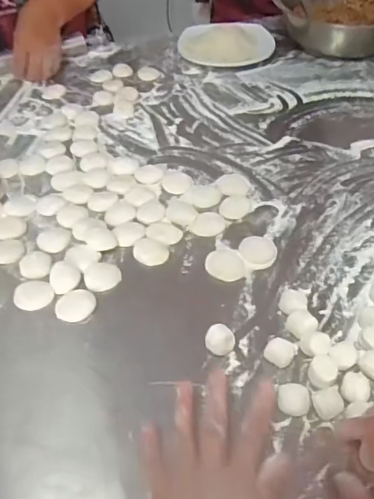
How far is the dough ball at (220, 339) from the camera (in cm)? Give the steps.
Edges: (219, 323), (219, 356)
Real size: about 3.2 cm
Apparent size = 356 - 323 = 33 px
Focal length: about 470 px
Distance from the camera = focal length * real size / apparent size = 470 * 3.2 / 33 = 45.6 cm
